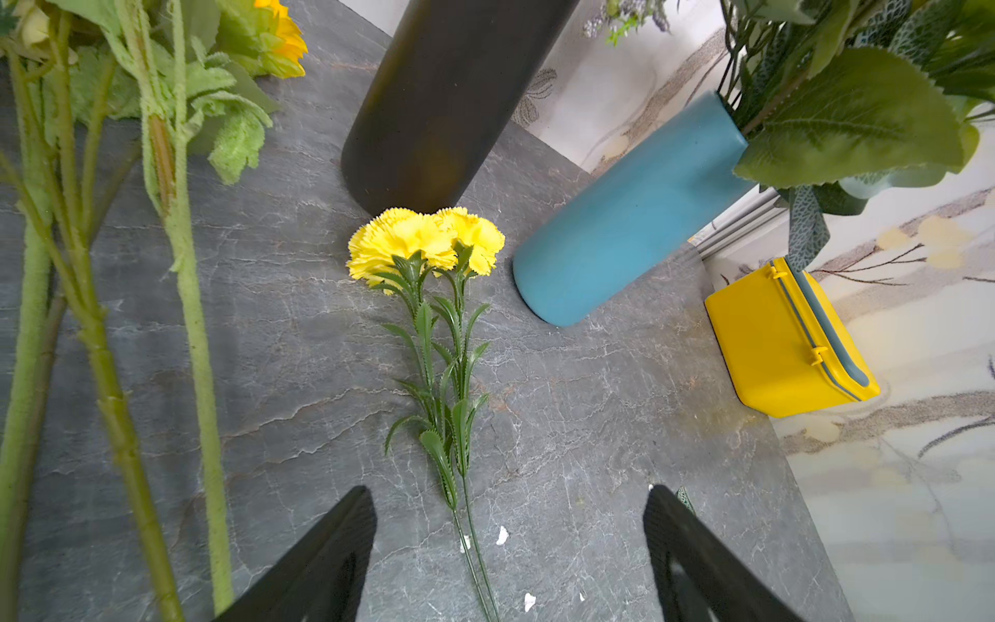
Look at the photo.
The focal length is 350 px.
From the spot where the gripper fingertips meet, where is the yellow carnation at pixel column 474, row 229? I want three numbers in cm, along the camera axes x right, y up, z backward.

(-2.1, 10.1, -14.6)

